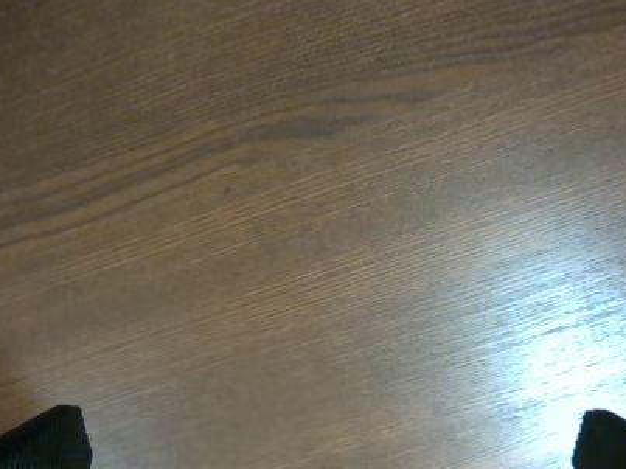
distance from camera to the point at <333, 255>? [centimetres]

roughly 28.1 centimeters

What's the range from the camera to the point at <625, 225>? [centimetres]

roughly 27.9 centimeters

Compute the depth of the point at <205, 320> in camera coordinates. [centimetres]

roughly 28.9 centimeters

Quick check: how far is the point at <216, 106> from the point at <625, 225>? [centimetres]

roughly 23.6 centimeters

